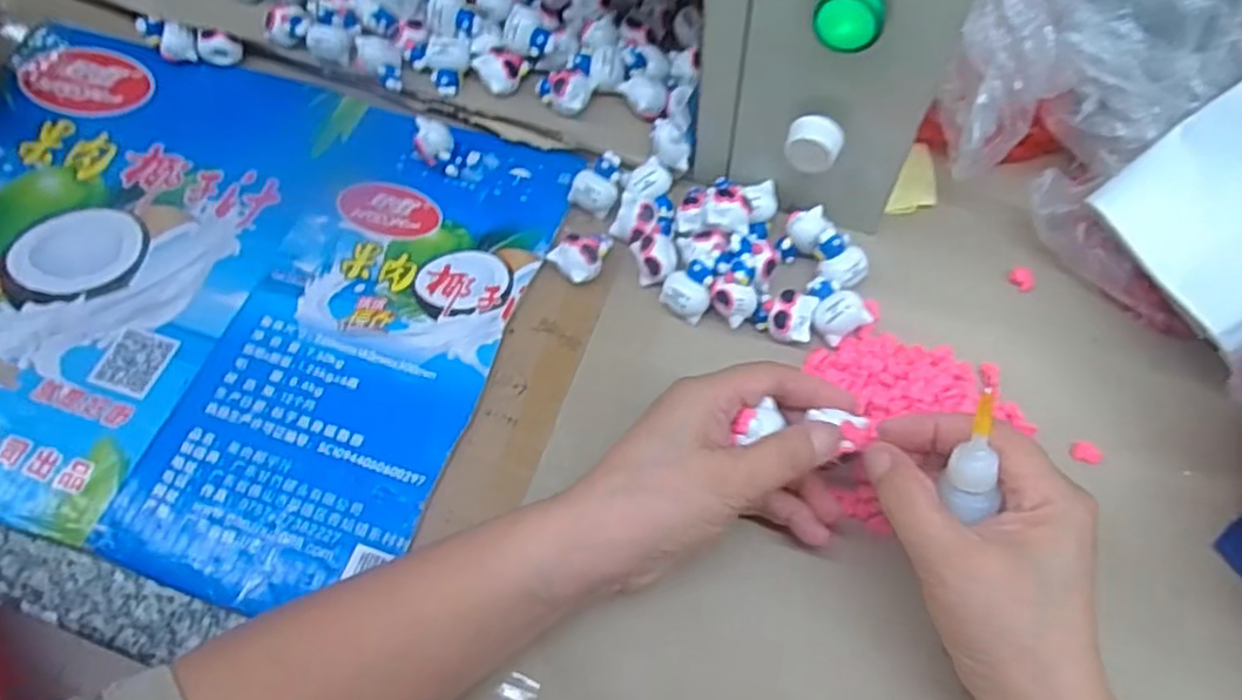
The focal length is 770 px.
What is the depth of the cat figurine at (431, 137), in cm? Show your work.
Edge pixels: (433, 119), (433, 166)
Physical size ≈ 2.7 cm
Size in pixels = 166 - 119 = 47 px
Depth = focal length · physical size / size in pixels = 770 · 2.7 / 47 = 44.2 cm
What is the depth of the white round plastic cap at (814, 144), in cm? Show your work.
Edge pixels: (784, 144), (844, 144)
Physical size ≈ 2.9 cm
Size in pixels = 844 - 784 = 60 px
Depth = focal length · physical size / size in pixels = 770 · 2.9 / 60 = 37.2 cm
